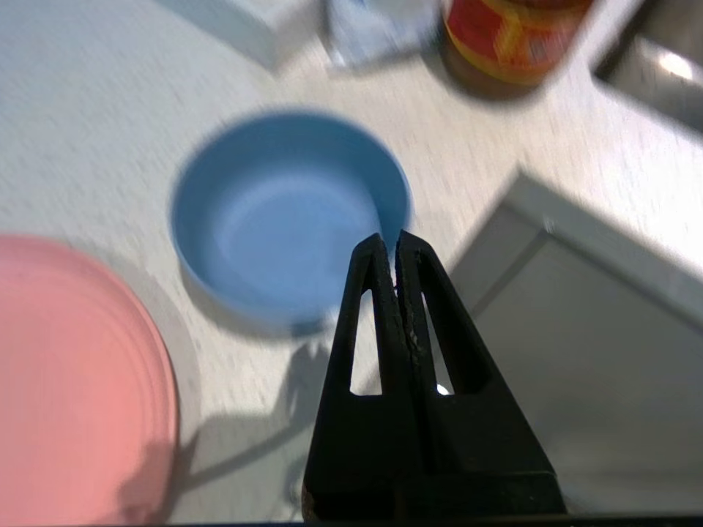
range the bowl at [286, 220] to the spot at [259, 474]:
14 cm
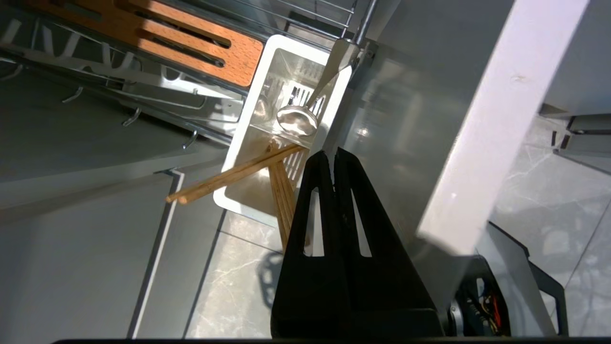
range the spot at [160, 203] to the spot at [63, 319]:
17 cm
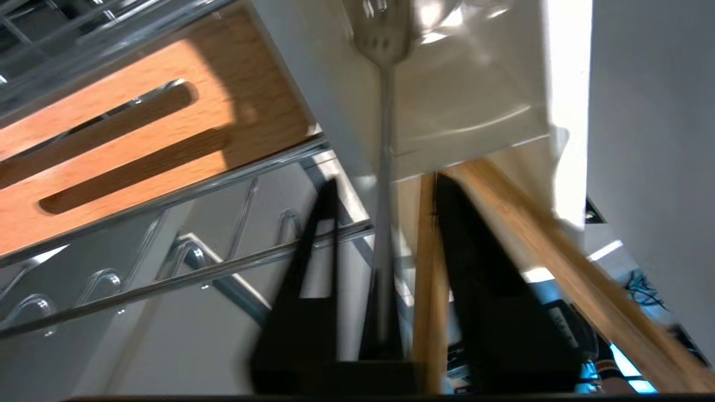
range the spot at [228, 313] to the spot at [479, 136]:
39 cm
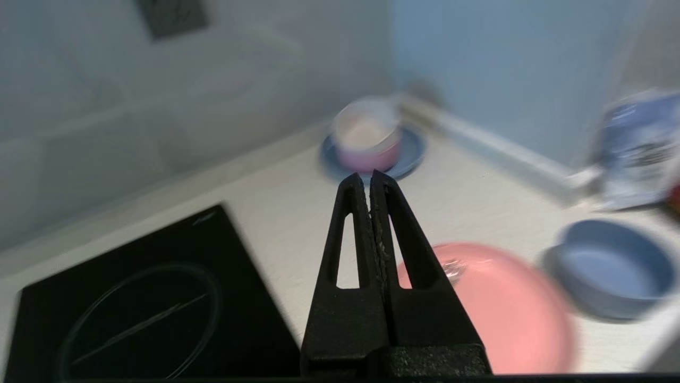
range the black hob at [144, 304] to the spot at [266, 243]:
18 cm
